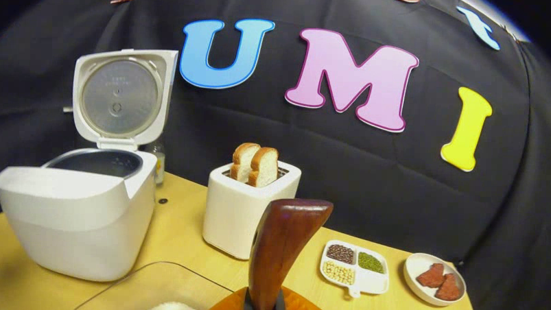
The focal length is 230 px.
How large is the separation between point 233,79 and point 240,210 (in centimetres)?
48.8

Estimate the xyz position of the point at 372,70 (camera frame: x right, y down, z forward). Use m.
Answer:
(0.278, -0.287, 0.551)

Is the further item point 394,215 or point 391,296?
point 394,215

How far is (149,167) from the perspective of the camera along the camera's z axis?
358mm

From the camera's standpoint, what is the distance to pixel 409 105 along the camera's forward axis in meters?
0.54

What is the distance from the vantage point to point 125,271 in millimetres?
217

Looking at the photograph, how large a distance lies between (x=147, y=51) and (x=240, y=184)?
1.105 feet

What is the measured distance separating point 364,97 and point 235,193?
0.47 metres

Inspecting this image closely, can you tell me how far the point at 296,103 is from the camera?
617mm

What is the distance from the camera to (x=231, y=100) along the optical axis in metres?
0.66

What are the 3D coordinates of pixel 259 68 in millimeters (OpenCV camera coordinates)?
(-43, -305, 626)

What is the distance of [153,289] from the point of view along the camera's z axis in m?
0.23

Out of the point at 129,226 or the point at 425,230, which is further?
the point at 425,230

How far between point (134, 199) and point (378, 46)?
0.73 metres

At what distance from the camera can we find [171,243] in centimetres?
36.6

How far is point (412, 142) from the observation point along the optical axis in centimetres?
55.3

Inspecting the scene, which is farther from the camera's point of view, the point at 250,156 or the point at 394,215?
the point at 394,215

